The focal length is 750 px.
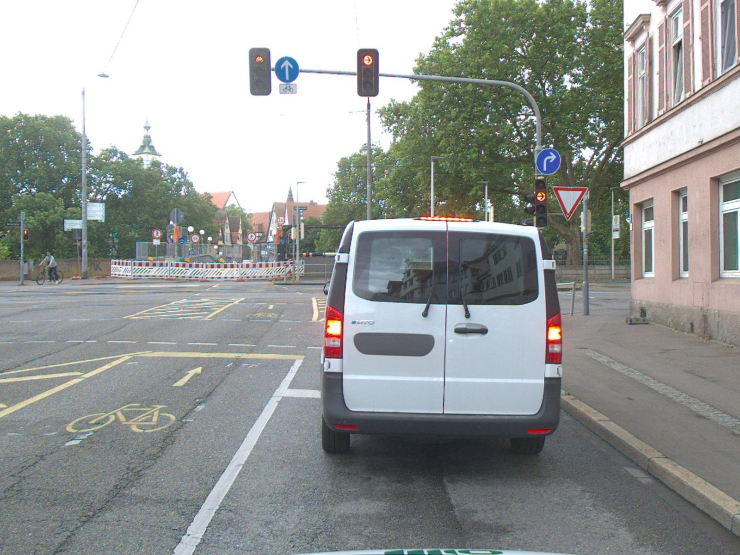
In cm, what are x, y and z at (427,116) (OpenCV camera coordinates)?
(336, -894, 4329)

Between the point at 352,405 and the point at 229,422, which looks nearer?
the point at 352,405

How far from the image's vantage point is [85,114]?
4643 centimetres

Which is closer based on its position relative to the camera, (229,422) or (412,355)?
(412,355)

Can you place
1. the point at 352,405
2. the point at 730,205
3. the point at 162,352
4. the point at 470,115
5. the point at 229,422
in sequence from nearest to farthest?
the point at 352,405
the point at 229,422
the point at 162,352
the point at 730,205
the point at 470,115

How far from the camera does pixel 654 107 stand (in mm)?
17039

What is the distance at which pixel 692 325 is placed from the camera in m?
14.9

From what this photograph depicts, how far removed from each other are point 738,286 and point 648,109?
19.2 feet

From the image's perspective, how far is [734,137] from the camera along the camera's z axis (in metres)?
12.5

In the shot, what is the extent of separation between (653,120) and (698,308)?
15.8ft

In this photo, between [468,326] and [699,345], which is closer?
[468,326]

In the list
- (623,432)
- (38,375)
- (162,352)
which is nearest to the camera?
(623,432)

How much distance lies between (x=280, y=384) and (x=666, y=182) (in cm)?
1087

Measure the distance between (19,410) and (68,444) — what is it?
1.80 m

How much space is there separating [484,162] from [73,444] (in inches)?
1474

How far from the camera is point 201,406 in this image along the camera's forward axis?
8228mm

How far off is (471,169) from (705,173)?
92.0 feet

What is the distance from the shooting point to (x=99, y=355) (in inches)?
464

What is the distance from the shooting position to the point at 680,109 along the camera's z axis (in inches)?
599

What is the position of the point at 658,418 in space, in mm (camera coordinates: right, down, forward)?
(2833, 1318, 7217)

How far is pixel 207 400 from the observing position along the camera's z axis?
853 cm

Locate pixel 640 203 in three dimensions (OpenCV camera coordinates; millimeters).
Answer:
(6847, -1793, 18581)

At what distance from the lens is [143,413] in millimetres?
7780
